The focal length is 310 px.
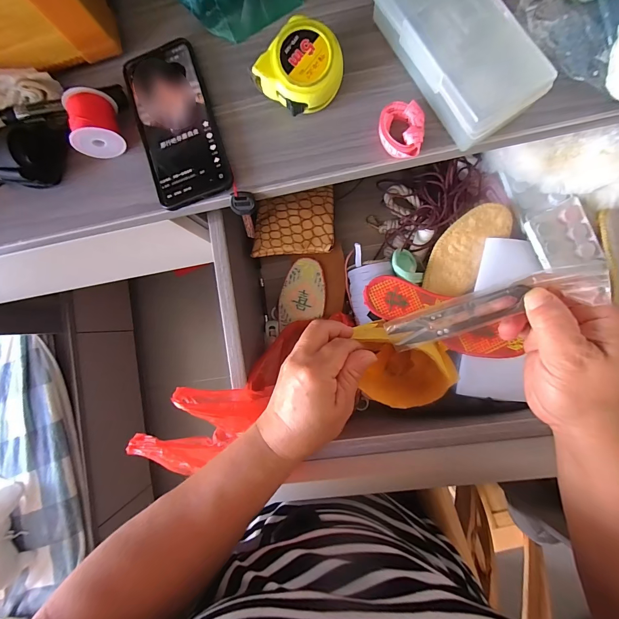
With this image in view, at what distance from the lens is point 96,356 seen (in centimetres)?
94.1

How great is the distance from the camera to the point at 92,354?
929 mm

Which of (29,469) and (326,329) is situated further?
(29,469)

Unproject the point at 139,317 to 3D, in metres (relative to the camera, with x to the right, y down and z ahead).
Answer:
(-0.587, 0.027, 1.085)

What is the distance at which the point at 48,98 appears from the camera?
1.101 ft

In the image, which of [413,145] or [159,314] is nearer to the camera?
[413,145]

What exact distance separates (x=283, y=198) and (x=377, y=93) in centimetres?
20.0

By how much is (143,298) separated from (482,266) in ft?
3.415

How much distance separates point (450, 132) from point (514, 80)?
5.5 cm

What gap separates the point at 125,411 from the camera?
39.89 inches

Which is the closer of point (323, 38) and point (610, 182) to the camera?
point (323, 38)

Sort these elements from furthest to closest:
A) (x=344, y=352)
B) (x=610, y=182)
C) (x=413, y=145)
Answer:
1. (x=610, y=182)
2. (x=413, y=145)
3. (x=344, y=352)

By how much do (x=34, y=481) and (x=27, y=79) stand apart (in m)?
0.893

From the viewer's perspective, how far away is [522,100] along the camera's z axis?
0.840 feet

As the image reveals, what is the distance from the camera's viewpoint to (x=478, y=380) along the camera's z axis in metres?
0.410

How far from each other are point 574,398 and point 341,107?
0.314 metres

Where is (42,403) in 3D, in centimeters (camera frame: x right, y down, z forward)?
(-67.9, 23.8, 79.9)

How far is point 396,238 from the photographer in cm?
47.4

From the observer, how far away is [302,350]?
258 mm

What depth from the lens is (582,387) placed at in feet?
0.612

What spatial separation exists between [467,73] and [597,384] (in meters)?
0.248

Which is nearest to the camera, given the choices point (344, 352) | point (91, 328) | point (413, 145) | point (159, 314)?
point (344, 352)

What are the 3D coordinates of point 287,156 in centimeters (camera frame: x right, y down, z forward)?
(-2.2, -15.7, 32.3)
